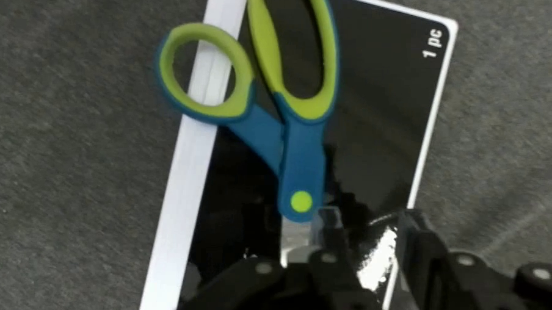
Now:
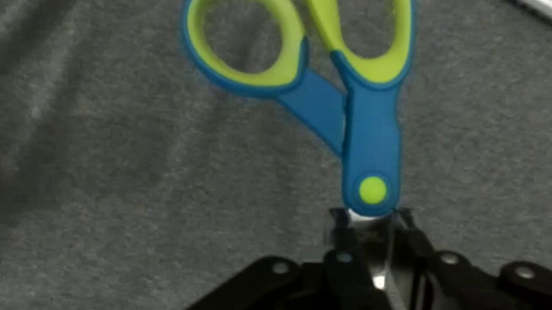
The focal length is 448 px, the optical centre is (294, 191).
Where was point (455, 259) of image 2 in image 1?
on the gripper
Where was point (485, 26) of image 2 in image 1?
out of view
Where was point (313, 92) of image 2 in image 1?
moved
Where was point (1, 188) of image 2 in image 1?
out of view
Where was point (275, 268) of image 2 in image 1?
on the gripper
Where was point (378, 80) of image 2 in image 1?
moved
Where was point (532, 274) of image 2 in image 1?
on the gripper
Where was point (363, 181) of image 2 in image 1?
moved
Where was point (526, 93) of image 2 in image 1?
out of view
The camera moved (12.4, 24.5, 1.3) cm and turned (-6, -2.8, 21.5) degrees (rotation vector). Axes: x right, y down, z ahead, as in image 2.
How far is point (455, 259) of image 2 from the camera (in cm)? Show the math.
Match in image 1: it moves with the camera, so can't triangulate
Depth by eye ≈ 12.8 cm
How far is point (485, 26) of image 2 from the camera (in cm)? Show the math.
Match in image 1: out of view, so can't triangulate
Depth by eye ≈ 26.6 cm
